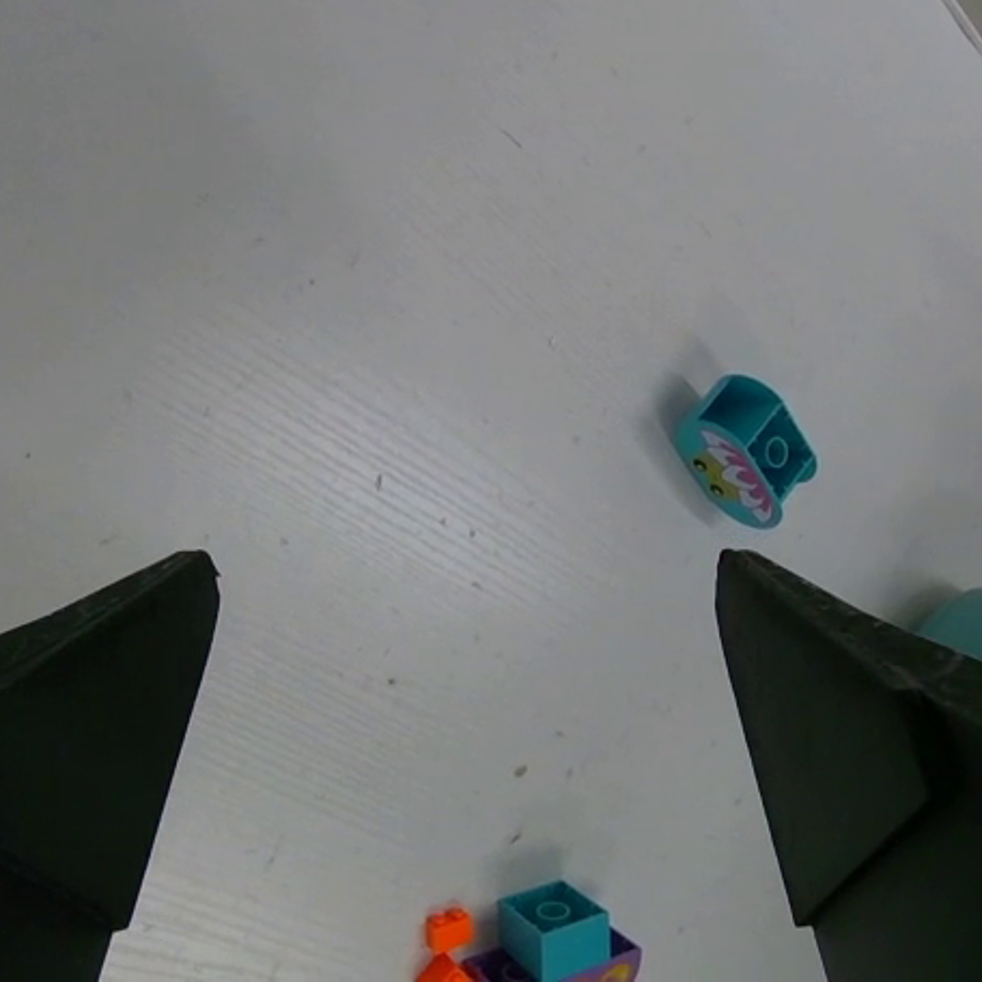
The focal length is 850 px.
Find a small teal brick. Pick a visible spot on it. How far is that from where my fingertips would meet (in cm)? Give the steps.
Where the fingertips would meet: at (459, 569), depth ≈ 14.9 cm
Small teal brick: at (556, 929), depth ≈ 31.0 cm
Ahead = object depth − fingertip depth = 31.0 − 14.9 = 16.1 cm
Right of the fingertips ≈ 3.0 cm
Down from the fingertips ≈ 15.1 cm
Distance = √(ahead² + right² + down²) = √(16.1² + 3.0² + 15.1²) = 22.3 cm
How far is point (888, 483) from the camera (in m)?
0.46
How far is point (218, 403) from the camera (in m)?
0.28
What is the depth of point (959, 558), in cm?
49.1
